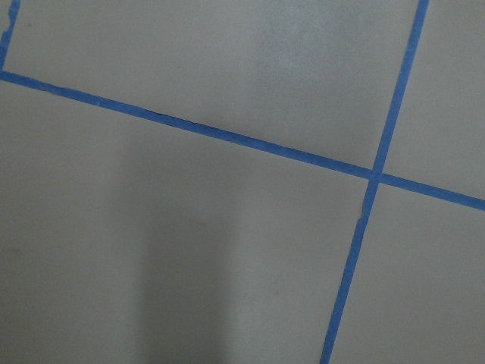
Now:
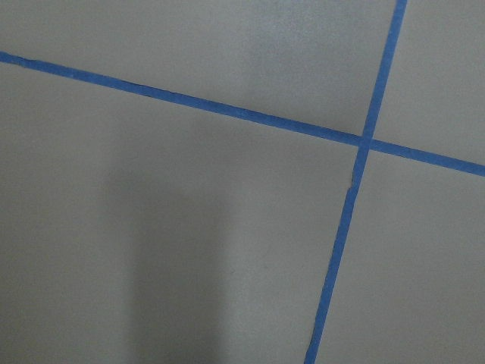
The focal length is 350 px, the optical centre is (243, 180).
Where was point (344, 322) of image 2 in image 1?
[351, 349]
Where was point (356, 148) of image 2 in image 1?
[366, 181]
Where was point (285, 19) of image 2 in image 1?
[302, 57]
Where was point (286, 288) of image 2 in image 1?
[296, 314]
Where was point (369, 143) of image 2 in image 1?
[379, 177]
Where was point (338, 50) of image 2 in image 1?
[351, 88]
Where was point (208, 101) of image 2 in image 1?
[226, 132]
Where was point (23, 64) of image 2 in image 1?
[53, 91]
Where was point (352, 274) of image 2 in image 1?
[360, 303]
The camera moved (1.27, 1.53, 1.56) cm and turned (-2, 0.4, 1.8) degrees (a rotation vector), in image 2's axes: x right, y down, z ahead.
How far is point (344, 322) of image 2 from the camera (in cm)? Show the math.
Same point in image 1: (351, 349)
Lens distortion: small
With the camera's turn undone = (351, 349) rotated by (2, -0.4, -1.8) degrees = (352, 330)
Parallax in x = 352 - 344 = 8 px, too small to triangulate
Depth: about 34.0 cm
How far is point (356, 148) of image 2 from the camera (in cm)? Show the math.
Same point in image 1: (366, 181)
Lens distortion: small
With the camera's turn undone = (366, 181) rotated by (2, -0.4, -1.8) degrees = (363, 165)
Parallax in y = 165 - 148 = 17 px
Pixels from centre = 165 - 180 = -15 px
Depth = (focal length * move down - pixels from centre * move ahead) / parallax = (350 * 1.53 - (-15) * 1.56) / 17 = (535.5 - (-23.4)) / 17 = 558.9 / 17 = 32.9 cm
